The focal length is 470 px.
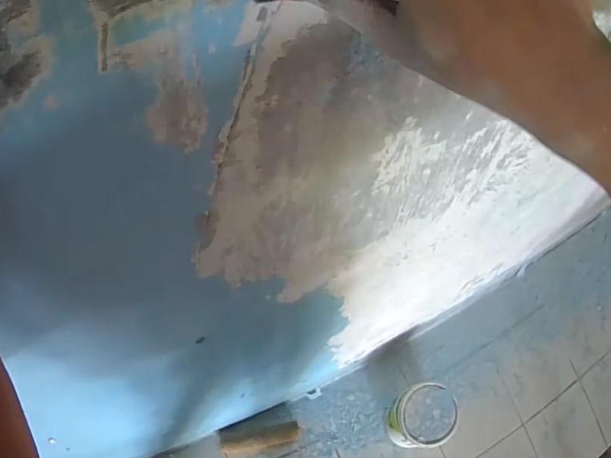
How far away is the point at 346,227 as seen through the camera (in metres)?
0.513

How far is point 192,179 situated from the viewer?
311 mm

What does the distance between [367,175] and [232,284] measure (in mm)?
177

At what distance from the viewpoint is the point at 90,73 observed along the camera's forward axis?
0.654 ft

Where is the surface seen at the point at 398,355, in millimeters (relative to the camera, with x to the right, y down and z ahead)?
(312, 396, 1465)

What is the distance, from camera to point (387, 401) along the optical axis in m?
1.358

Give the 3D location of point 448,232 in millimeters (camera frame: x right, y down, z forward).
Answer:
(228, 4, 725)

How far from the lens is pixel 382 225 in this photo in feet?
1.839

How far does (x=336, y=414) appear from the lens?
1.345 meters

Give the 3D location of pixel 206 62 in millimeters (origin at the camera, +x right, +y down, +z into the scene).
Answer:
(-49, -89, 235)

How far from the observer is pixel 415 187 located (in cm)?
51.4

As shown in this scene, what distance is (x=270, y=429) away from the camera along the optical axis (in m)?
1.288

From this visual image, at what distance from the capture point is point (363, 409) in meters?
1.343

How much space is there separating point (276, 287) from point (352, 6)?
402 millimetres
